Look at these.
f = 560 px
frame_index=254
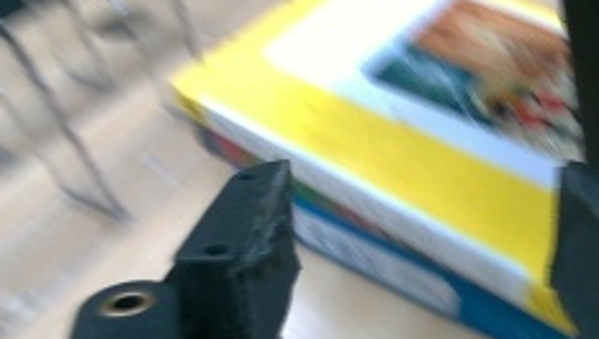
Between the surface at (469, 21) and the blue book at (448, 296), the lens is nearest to the blue book at (448, 296).
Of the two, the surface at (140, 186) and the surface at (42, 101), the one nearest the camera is the surface at (140, 186).
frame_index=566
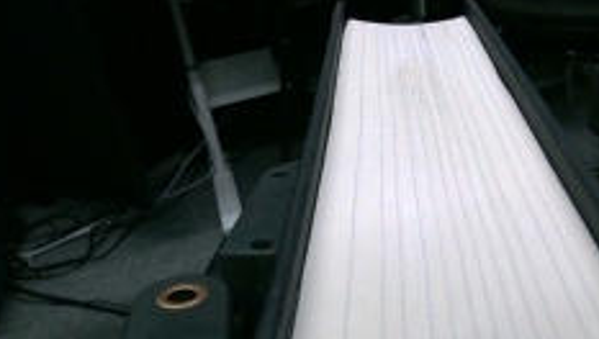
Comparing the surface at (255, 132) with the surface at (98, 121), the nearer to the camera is the surface at (98, 121).
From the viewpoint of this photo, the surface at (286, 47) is 1.461 metres away.
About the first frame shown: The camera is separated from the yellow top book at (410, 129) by 0.229 metres.
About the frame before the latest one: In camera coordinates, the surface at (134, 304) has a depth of 0.077 metres.
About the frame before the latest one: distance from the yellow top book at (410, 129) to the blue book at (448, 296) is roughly 0.070 metres
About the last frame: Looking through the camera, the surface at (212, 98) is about 1.811 metres away.
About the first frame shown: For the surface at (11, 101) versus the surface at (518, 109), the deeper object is the surface at (11, 101).
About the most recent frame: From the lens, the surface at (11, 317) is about 1.498 metres away.
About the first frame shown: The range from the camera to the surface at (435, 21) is 0.274 metres.
